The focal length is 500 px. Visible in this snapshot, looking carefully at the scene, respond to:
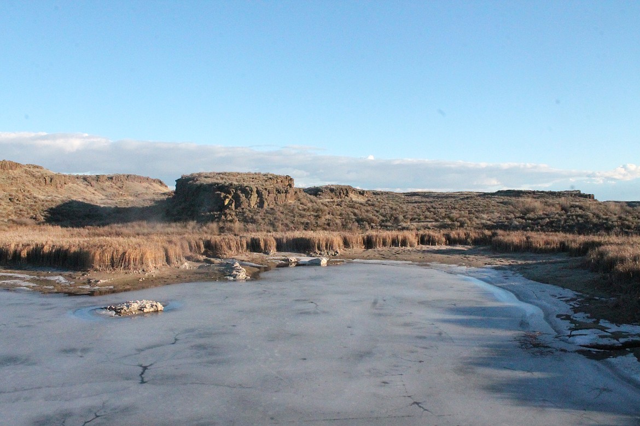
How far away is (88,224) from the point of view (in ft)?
113

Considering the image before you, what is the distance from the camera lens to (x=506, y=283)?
12750 millimetres

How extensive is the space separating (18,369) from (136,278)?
720 centimetres

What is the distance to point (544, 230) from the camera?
94.0 ft

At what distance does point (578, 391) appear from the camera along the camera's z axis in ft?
17.7

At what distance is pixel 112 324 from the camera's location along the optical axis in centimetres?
827

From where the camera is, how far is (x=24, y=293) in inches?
435

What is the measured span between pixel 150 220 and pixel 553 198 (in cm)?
3643

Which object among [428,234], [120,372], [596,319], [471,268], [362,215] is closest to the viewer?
[120,372]

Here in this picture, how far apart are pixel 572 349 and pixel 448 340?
1.65 meters

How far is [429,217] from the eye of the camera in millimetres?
35406

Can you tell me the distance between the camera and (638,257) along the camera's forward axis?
35.5ft

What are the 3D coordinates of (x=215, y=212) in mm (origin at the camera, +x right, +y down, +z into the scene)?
(-6698, -35, 32219)

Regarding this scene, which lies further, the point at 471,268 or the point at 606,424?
the point at 471,268

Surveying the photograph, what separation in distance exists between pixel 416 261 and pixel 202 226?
16.0 metres

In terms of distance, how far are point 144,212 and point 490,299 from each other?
103 feet

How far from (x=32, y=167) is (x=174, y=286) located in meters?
45.8

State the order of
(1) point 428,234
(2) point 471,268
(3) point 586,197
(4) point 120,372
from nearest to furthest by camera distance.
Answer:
(4) point 120,372 < (2) point 471,268 < (1) point 428,234 < (3) point 586,197

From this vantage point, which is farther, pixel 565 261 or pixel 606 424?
pixel 565 261

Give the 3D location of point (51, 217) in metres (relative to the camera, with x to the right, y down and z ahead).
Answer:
(-19.12, 0.31, 35.72)

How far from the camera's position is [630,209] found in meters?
35.2

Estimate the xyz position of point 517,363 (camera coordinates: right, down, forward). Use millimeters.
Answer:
(2506, 1906, 6352)

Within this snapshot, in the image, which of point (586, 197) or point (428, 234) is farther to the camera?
point (586, 197)
